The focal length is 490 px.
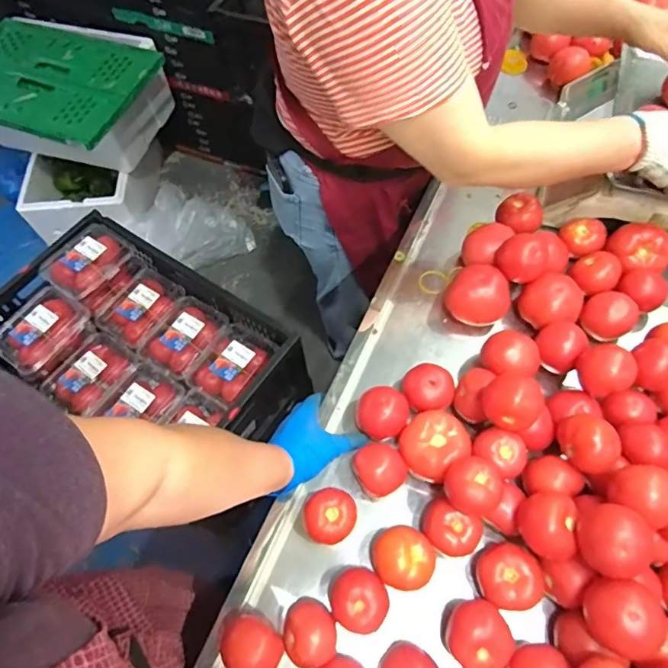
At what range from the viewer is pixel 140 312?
108.1cm

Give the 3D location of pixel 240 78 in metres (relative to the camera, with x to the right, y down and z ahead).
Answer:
(-0.290, -0.794, 1.528)

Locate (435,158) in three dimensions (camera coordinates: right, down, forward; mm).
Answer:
(122, -210, 591)

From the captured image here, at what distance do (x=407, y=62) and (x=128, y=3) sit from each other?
124.2 centimetres

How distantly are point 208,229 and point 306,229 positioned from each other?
2.907ft

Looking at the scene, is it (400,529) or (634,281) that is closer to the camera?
(400,529)

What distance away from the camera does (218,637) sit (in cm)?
51.1

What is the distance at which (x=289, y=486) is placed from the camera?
1.836 feet

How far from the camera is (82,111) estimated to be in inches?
52.82

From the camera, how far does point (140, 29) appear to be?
1494 mm

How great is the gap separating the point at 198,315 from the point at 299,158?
454 millimetres

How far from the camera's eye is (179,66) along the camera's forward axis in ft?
5.161

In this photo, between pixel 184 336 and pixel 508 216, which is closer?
pixel 508 216

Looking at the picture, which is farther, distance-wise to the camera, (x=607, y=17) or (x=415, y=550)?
(x=607, y=17)

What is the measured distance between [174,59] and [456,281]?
136.7cm

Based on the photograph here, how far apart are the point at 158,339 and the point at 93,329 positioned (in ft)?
0.510

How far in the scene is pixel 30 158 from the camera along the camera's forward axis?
64.79 inches

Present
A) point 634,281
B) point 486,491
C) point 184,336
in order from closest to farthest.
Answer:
point 486,491 → point 634,281 → point 184,336

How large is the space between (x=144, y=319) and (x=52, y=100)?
2.570ft

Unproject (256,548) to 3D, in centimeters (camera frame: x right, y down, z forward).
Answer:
(-8.9, 24.6, 56.5)

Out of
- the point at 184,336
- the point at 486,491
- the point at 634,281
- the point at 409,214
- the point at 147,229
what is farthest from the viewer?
the point at 147,229

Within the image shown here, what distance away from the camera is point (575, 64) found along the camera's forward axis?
873 mm

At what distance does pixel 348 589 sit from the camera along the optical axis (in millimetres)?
509
